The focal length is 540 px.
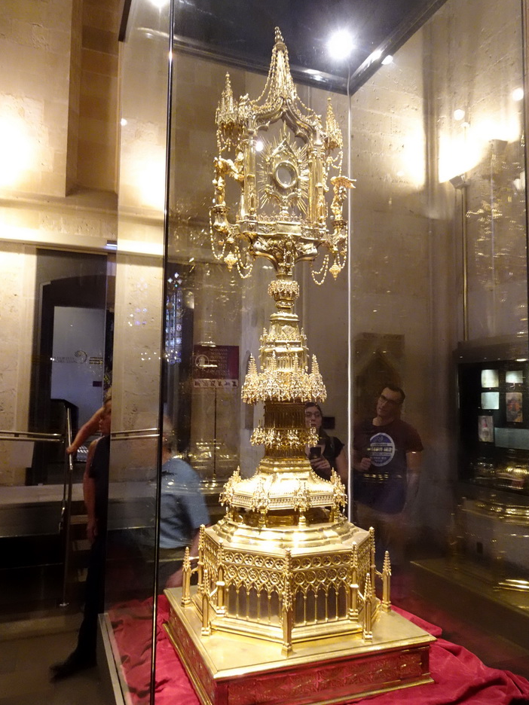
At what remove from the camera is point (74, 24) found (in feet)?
13.4

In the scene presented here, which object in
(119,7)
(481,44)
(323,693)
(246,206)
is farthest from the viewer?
(119,7)

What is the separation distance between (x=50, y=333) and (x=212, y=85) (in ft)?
6.65

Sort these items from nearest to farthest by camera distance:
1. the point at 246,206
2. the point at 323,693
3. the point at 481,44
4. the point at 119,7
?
the point at 323,693 → the point at 246,206 → the point at 481,44 → the point at 119,7

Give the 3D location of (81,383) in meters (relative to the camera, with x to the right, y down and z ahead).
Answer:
(-1.26, 0.22, 3.70)

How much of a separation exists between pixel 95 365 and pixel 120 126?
1.80 metres

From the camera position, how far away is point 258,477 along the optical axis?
111 inches

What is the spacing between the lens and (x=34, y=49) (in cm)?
386

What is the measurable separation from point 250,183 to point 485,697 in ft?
9.22

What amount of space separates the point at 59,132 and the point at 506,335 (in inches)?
133

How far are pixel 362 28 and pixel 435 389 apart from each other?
9.23 ft

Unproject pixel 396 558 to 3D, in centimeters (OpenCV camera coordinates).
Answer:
(94, 147, 379)

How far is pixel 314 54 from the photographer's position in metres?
4.12

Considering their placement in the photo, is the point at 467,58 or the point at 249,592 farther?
the point at 467,58

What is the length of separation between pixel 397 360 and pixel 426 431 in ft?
1.83

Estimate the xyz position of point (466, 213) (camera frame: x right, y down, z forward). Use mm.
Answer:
(1326, -914, 3519)

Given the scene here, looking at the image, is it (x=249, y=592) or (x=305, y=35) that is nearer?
(x=249, y=592)

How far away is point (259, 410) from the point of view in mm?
3800

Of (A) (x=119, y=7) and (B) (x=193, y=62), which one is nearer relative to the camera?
(B) (x=193, y=62)

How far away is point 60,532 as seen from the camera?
11.9 ft

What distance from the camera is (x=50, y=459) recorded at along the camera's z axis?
3.65m

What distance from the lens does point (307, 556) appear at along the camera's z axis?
246 cm

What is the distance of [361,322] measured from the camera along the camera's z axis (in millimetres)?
4118
